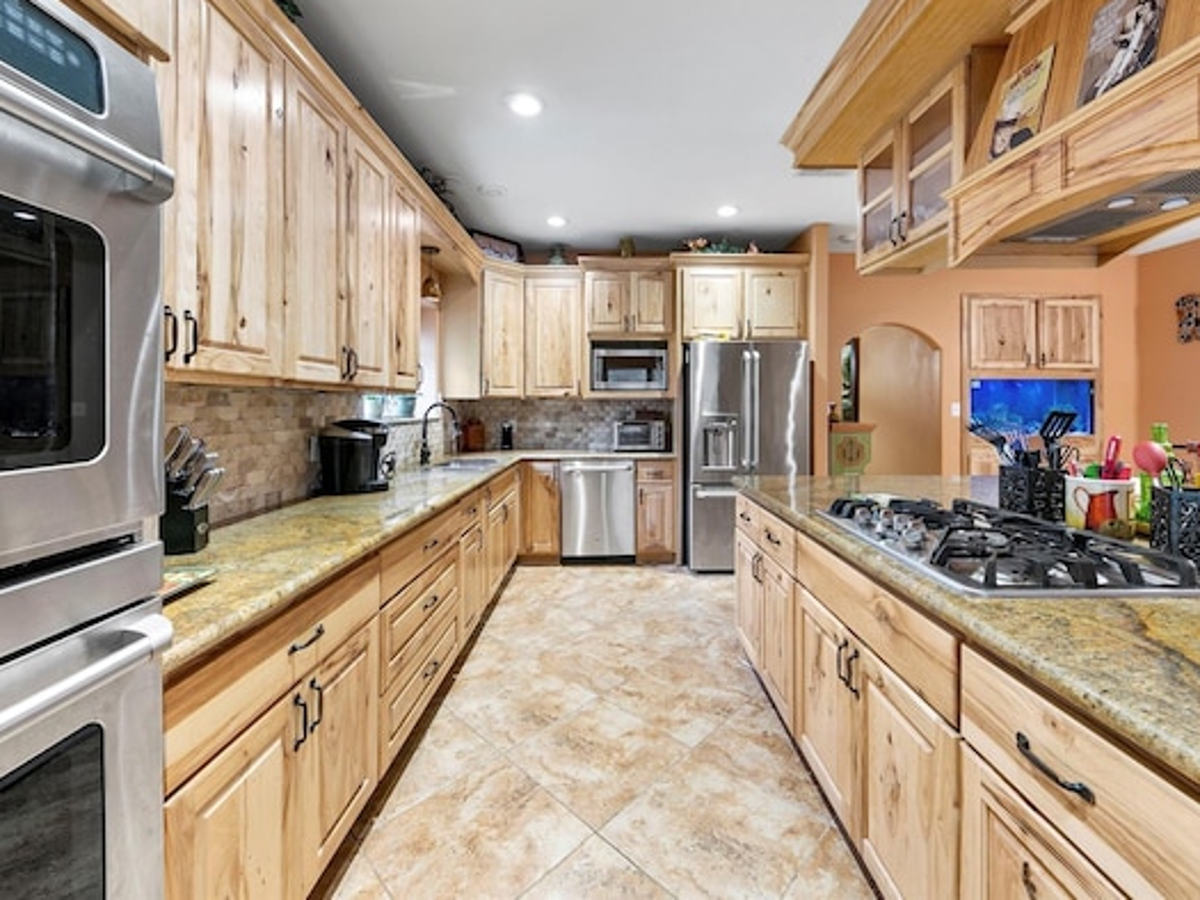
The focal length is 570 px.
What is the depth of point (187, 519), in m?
1.394
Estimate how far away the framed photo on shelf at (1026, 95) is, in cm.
151.9
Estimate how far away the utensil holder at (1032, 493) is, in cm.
168.2
